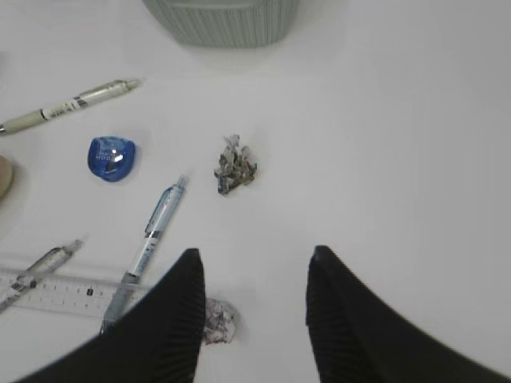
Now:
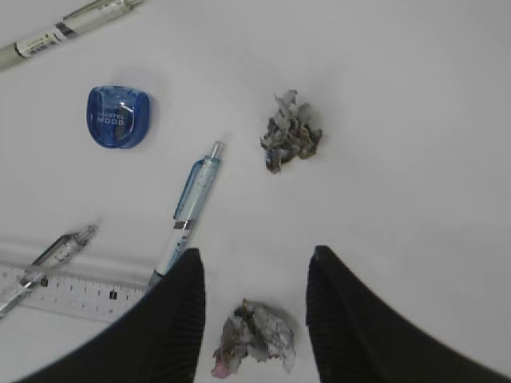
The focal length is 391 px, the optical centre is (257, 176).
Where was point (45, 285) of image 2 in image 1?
[34, 286]
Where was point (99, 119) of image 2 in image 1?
[97, 157]
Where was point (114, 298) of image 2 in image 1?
[90, 294]
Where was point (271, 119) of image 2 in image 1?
[222, 155]
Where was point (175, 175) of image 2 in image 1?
[149, 200]
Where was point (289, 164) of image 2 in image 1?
[235, 190]
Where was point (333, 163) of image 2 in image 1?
[265, 189]
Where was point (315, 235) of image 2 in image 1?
[253, 242]
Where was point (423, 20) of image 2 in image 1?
[321, 98]
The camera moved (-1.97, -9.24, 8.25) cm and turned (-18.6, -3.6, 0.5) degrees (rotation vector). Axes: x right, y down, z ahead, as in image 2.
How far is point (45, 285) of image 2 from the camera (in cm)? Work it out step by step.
Match in image 1: (34, 286)
Lens distortion: small
Without the rotation = (34, 286) rotated by (18.6, 3.6, -0.5) degrees = (73, 157)
Parallax in y = 157 - 285 = -128 px
Pixels from centre = 157 - 176 = -19 px
Depth = (focal length * move down - pixels from centre * move ahead) / parallax = (391 * (-9.24) - (-19) * 8.25) / (-128) = (-3612.84 - (-156.75)) / (-128) = -3456.09 / (-128) = 27.0 cm
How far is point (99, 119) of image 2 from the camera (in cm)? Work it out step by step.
Match in image 1: (97, 157)
Lens distortion: small
Without the rotation = (97, 157) rotated by (18.6, 3.6, -0.5) degrees = (114, 26)
Parallax in y = 26 - 119 = -93 px
Pixels from centre = 26 - 176 = -150 px
Depth = (focal length * move down - pixels from centre * move ahead) / parallax = (391 * (-9.24) - (-150) * 8.25) / (-93) = (-3612.84 - (-1237.5)) / (-93) = -2375.34 / (-93) = 25.5 cm
